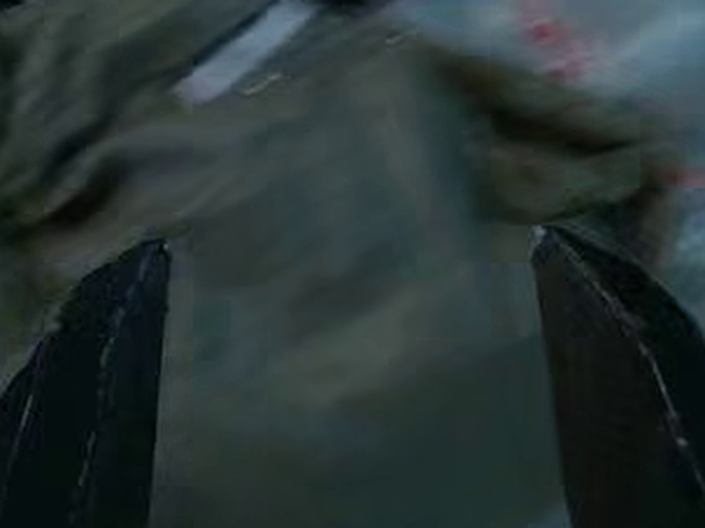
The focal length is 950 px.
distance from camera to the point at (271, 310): 59.7 centimetres.
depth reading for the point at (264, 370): 59.5 centimetres.
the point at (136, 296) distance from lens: 9.5 centimetres.
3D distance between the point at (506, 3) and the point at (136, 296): 97.5 centimetres.
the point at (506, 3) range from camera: 100.8 centimetres.
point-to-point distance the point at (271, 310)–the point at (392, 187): 10.9 centimetres.
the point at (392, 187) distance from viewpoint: 60.2 centimetres.
